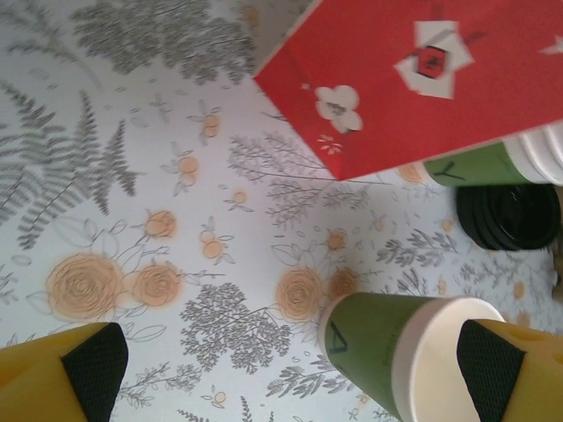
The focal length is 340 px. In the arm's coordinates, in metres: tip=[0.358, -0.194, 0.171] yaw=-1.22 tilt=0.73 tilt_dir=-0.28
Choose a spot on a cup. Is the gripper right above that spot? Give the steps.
Cup: pixel (386, 345)
Spot straight below the gripper: (182, 286)
Gap right in the picture ≈ 0.097 m
Gap up in the picture ≈ -0.031 m
Picture right, in the arm's axes = (cos(yaw), sin(yaw)) = (cos(-1.22), sin(-1.22)) = (0.344, -0.939)
Picture up, in the arm's axes = (-sin(yaw), cos(yaw)) = (0.939, 0.344)
Move = gap right × picture right + gap up × picture up = 0.097 × (0.344, -0.939) + (-0.031) × (0.939, 0.344) = (0.004, -0.102) m
Goal = tip + move = (0.358, -0.194) + (0.004, -0.102) = (0.362, -0.296) m
Distance to move = √(0.004² + (-0.102)²) = 0.102 m
Lined up (within 0.02 m)? 0.102 ≥ 0.02, so no
